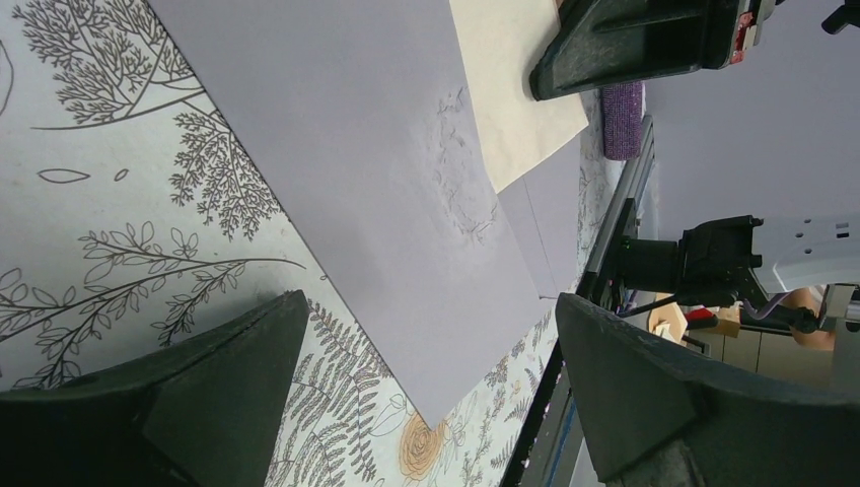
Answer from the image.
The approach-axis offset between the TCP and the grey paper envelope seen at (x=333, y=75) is 7.1 centimetres.
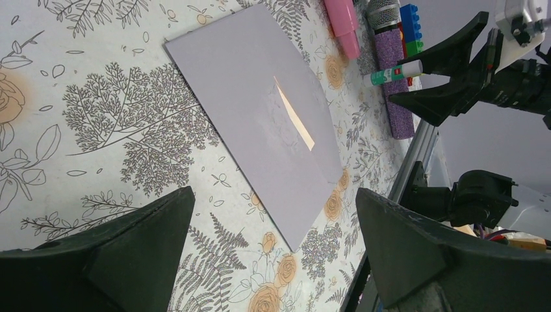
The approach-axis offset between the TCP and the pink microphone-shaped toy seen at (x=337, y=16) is 28.8 centimetres.
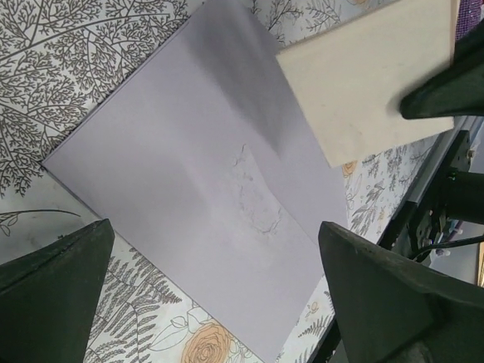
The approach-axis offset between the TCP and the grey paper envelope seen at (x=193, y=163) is 4.6 centimetres.
